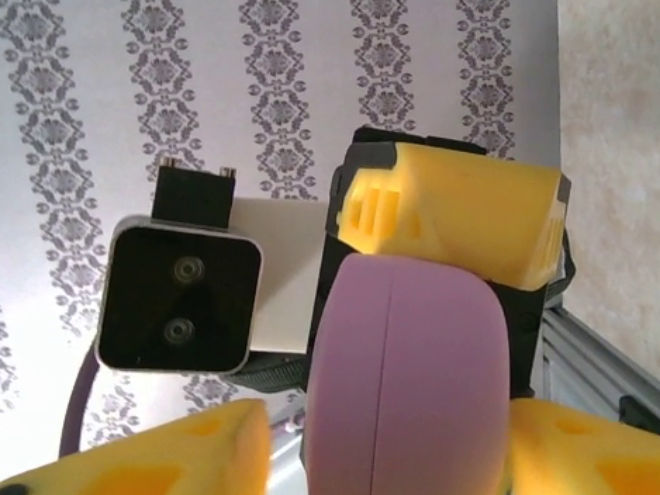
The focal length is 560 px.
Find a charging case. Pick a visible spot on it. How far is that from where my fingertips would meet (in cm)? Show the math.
Where the fingertips would meet: at (389, 425), depth ≈ 9.3 cm
Charging case: at (407, 408), depth ≈ 7.8 cm
Ahead = object depth − fingertip depth = 7.8 − 9.3 = -1.5 cm
Right of the fingertips ≈ 0.2 cm
Down from the fingertips ≈ -0.8 cm
Distance = √(ahead² + right² + down²) = √((-1.5)² + 0.2² + (-0.8)²) = 1.7 cm
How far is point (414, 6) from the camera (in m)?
0.692
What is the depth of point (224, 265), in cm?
16.0
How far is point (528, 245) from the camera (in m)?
0.104
